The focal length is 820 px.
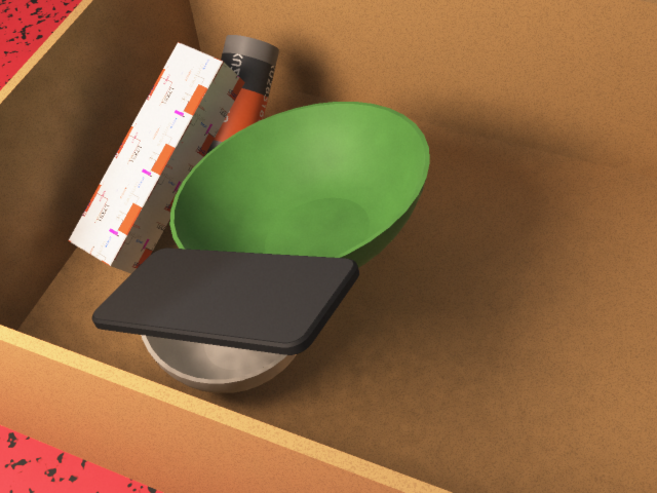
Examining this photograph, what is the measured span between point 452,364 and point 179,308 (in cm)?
22.7

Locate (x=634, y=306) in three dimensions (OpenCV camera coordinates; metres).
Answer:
(0.232, 0.045, 0.623)

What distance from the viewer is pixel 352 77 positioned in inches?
29.25

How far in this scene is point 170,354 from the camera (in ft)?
1.953

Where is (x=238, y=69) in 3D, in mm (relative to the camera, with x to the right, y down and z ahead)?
(-72, -143, 659)

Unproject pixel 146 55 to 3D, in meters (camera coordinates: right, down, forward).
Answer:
(-0.157, -0.164, 0.705)

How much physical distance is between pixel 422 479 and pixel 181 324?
208 millimetres

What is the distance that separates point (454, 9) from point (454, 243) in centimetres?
18.5

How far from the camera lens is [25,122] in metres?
0.581

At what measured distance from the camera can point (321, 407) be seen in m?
0.587

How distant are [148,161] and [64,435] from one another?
0.210 meters

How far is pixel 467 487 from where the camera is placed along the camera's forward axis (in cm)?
54.6

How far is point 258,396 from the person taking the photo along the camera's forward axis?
594mm

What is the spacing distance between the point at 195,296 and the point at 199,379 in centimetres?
9.2

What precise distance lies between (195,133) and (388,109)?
0.497 feet

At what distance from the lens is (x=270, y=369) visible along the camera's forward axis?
547 millimetres

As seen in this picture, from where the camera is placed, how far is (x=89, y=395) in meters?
0.453

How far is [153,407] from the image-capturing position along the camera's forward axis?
1.393 ft
